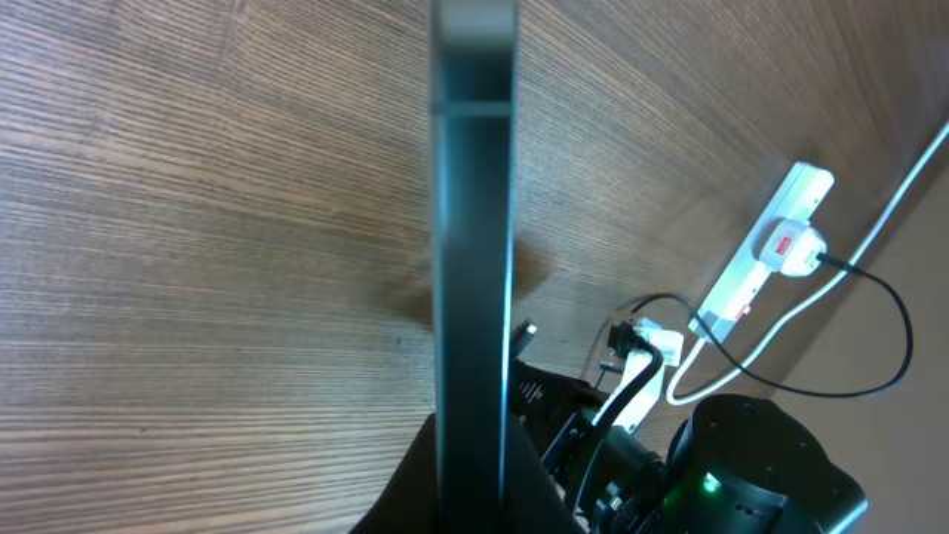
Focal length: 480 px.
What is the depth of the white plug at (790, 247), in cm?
49.7
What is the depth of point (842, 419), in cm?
74.7
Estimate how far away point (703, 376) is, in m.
0.62
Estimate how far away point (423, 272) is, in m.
0.31
